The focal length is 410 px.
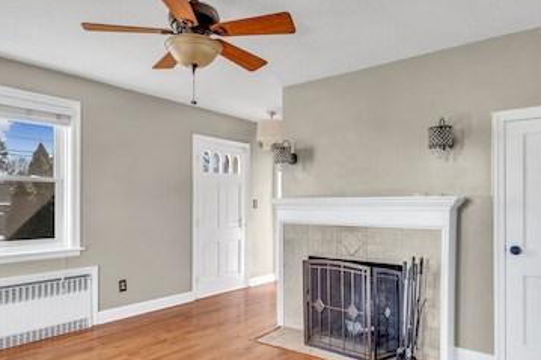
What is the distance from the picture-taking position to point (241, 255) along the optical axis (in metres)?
5.83

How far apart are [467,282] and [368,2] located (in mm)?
2180

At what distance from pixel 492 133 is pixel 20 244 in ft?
13.5

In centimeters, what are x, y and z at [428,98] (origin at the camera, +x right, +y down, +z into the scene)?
(130, -66, 346)

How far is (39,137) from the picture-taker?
3.86 m

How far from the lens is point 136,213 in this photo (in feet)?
14.8

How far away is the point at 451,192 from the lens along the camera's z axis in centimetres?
327

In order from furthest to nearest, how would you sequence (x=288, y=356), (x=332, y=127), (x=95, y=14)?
(x=332, y=127)
(x=288, y=356)
(x=95, y=14)

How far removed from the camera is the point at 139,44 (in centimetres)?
328

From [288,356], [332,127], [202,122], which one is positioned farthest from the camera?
[202,122]

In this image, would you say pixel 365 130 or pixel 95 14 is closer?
pixel 95 14

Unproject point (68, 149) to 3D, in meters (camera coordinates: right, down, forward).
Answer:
(-2.01, -0.29, 4.01)

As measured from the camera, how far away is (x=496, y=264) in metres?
3.03

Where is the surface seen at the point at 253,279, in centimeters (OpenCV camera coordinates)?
(-26, 152, 603)

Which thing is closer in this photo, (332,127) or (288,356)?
(288,356)

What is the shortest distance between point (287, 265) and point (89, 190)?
2.16 meters

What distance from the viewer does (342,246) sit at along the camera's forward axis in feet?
12.0

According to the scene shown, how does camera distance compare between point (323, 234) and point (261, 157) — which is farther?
point (261, 157)

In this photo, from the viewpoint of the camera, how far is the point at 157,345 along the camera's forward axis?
3.47m

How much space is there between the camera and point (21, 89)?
12.1 feet

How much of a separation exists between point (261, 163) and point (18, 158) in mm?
3373

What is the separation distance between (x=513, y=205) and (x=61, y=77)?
4092mm

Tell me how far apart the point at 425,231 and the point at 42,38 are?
10.9 feet
